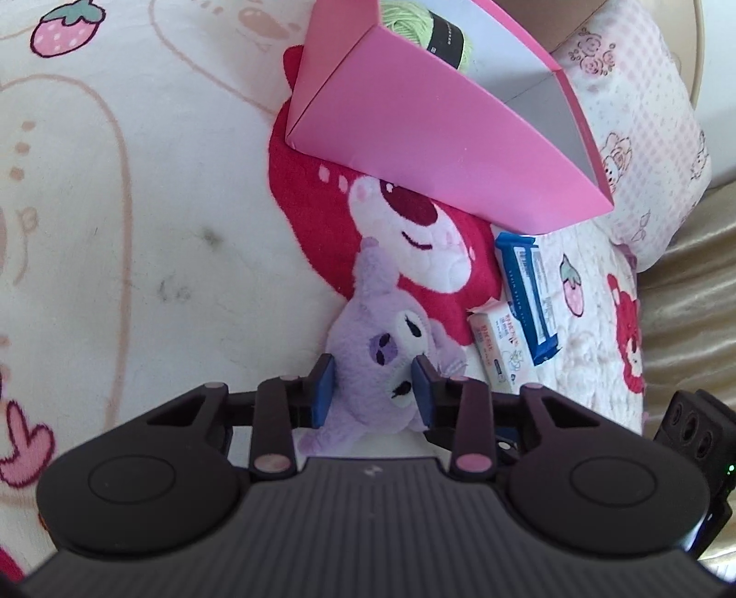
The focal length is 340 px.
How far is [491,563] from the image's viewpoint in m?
0.036

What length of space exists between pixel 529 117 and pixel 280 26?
305 millimetres

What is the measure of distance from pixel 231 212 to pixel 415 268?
12.5cm

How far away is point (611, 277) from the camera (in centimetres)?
51.1

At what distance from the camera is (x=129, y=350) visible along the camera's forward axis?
0.118 meters

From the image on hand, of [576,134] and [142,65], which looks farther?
[576,134]

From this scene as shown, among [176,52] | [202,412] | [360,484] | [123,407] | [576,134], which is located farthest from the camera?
[576,134]

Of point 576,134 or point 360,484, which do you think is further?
point 576,134

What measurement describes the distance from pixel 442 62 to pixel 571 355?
0.347 m

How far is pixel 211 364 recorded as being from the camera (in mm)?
140

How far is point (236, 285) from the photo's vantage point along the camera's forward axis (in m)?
0.159

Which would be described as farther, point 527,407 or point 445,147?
point 445,147

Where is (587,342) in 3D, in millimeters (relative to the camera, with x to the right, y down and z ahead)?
(280, 76, 379)

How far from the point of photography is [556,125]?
0.326 m

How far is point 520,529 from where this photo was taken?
0.041 m

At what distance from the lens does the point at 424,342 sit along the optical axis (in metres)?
0.160

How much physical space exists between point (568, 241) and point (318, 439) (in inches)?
16.62

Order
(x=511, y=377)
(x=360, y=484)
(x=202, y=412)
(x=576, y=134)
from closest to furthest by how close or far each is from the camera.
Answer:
(x=360, y=484), (x=202, y=412), (x=511, y=377), (x=576, y=134)

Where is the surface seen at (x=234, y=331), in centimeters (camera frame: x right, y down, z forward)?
(-6.4, 2.2, 15.1)

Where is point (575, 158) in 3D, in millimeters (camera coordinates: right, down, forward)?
(220, -136, 306)

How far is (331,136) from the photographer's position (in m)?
0.192

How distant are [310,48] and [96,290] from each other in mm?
209

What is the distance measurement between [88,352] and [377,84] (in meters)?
0.183
